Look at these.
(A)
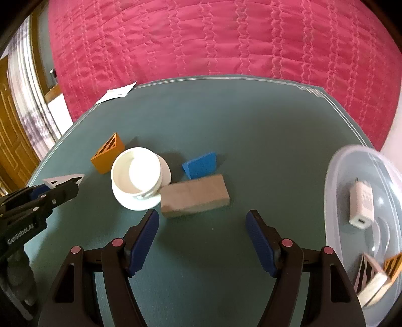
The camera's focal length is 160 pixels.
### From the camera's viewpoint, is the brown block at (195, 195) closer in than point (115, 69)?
yep

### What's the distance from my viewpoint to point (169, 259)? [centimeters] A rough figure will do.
Along the camera's viewing axis, point (169, 259) is 11cm out.

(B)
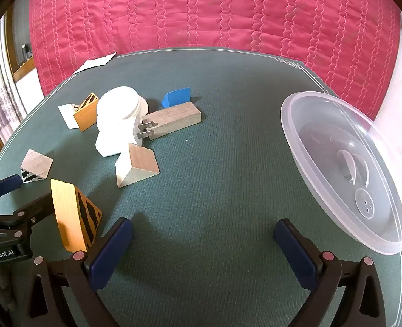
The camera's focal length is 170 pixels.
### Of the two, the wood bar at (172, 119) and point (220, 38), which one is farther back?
Between the wood bar at (172, 119) and point (220, 38), the more distant from the lens is point (220, 38).

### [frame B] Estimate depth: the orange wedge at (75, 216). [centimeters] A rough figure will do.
The orange wedge at (75, 216) is at a depth of 9cm.

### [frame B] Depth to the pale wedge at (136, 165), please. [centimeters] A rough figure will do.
The camera sees the pale wedge at (136, 165) at a depth of 13cm.

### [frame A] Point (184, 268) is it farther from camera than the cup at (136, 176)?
nope

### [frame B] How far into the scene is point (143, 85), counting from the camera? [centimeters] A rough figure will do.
Judging by eye, point (143, 85) is 26cm from the camera.

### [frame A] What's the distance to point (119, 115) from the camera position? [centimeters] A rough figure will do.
Point (119, 115) sits 30cm from the camera.

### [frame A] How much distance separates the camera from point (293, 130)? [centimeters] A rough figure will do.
The distance from the camera to point (293, 130) is 20cm.

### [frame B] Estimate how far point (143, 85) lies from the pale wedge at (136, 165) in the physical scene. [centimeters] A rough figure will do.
Straight-line distance, the pale wedge at (136, 165) to point (143, 85): 19cm.

